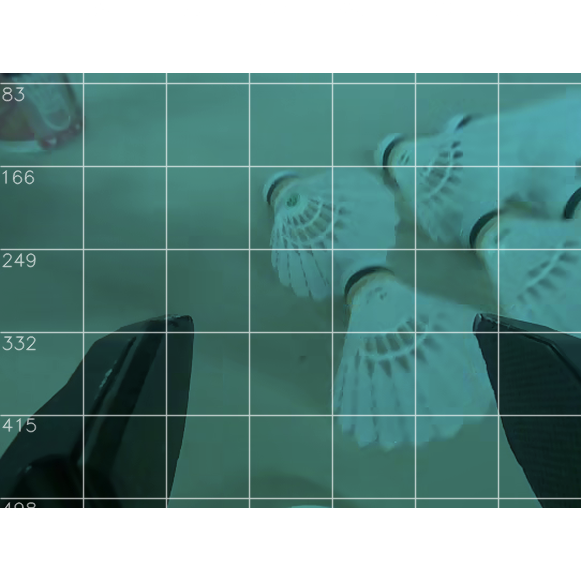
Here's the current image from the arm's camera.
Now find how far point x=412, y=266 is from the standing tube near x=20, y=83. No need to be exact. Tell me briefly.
Around 27 cm.
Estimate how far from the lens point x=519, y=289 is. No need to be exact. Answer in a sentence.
The depth is 18 cm.
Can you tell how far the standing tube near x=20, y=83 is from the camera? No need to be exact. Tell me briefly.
Close to 27 cm.
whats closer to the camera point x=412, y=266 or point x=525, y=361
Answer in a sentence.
Point x=525, y=361 is in front.
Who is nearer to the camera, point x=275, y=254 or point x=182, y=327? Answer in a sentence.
That would be point x=182, y=327.
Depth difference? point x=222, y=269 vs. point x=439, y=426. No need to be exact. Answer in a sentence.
My estimate is 6 cm.
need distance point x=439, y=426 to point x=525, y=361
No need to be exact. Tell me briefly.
Just about 8 cm.
